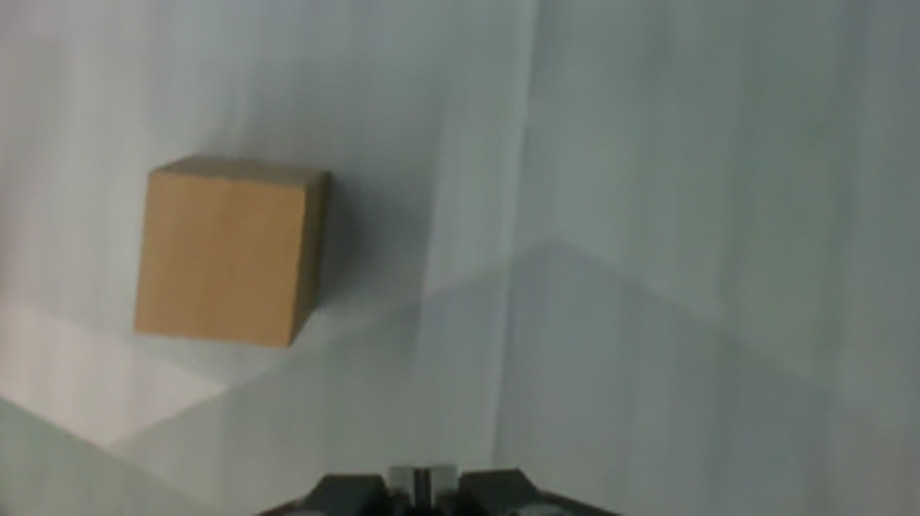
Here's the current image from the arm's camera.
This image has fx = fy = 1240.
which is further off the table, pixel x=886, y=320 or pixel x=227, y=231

pixel x=227, y=231

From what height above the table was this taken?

48.8 centimetres

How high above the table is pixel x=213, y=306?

5.6 centimetres

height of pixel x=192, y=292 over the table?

5.6 centimetres

